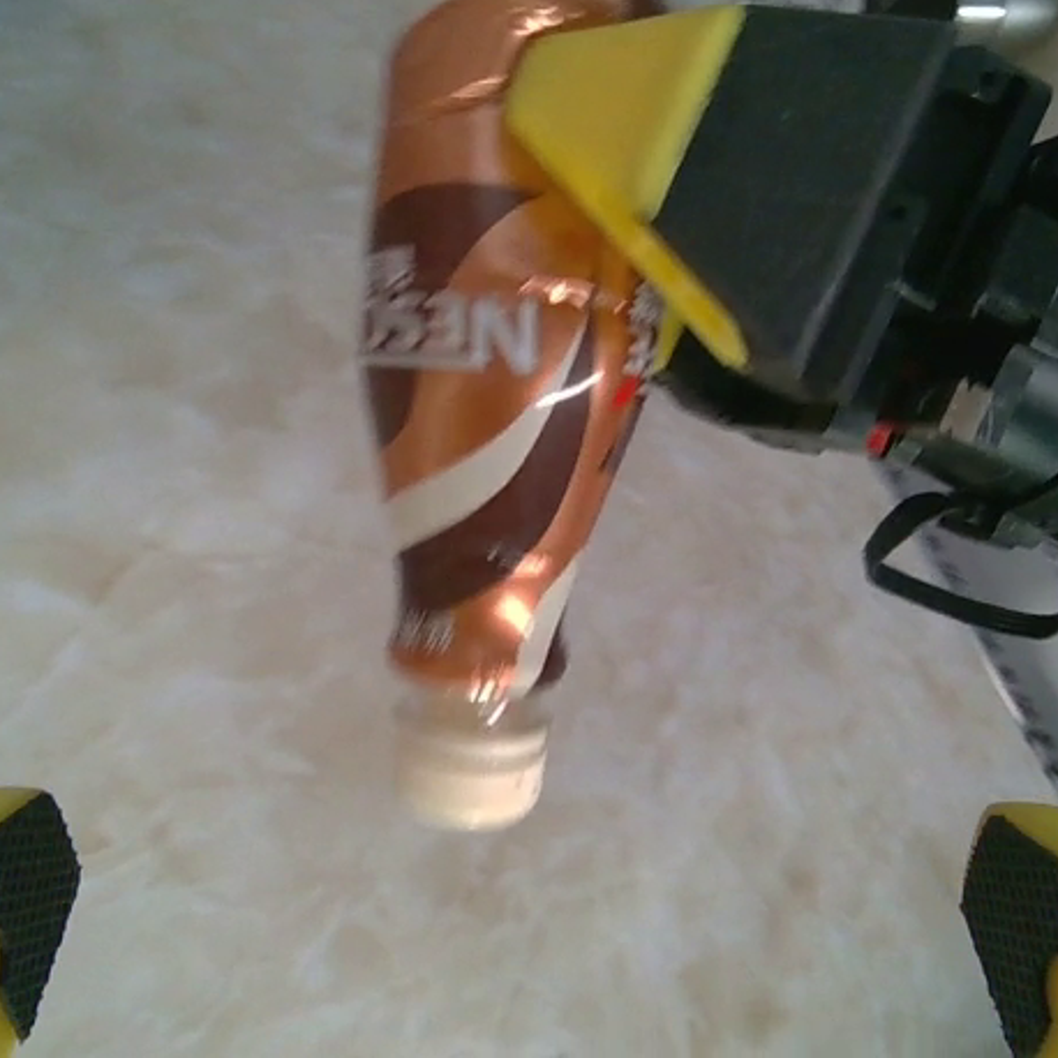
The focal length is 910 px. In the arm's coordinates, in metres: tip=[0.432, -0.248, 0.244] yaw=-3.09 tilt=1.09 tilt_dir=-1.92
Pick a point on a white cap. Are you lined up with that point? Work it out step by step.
White cap: at (465, 779)
Spot straight below the gripper: (36, 936)
Gap right in the image ≈ 0.041 m
Gap up in the image ≈ 0.024 m
Image right, in the arm's axes = (cos(yaw), sin(yaw)) = (cos(-3.09), sin(-3.09)) = (-0.999, -0.052)
Image up, in the arm's axes = (-sin(yaw), cos(yaw)) = (0.052, -0.999)
Move = gap right * image right + gap up * image up = 0.041 * (-0.999, -0.052) + 0.024 * (0.052, -0.999) = (-0.040, -0.026) m
Goal = tip + move = (0.432, -0.248) + (-0.040, -0.026) = (0.392, -0.274) m
Length of the move = sqrt((-0.040)^2 + (-0.026)^2) = 0.048 m
Lined up (within 0.02 m)? 0.048 >= 0.02, so no
